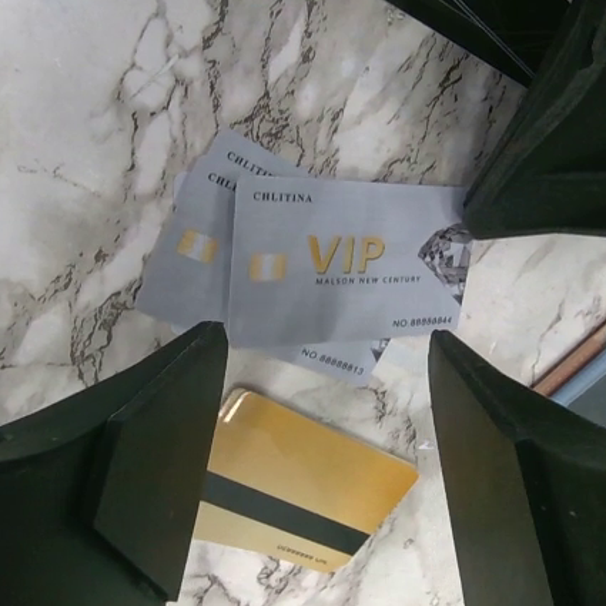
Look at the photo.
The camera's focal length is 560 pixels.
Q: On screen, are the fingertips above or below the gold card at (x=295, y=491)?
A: Above.
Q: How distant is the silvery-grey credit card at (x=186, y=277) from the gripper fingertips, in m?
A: About 0.053 metres.
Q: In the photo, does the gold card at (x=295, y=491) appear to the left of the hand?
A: Yes.
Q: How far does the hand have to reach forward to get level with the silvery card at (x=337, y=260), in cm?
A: About 4.0 centimetres.
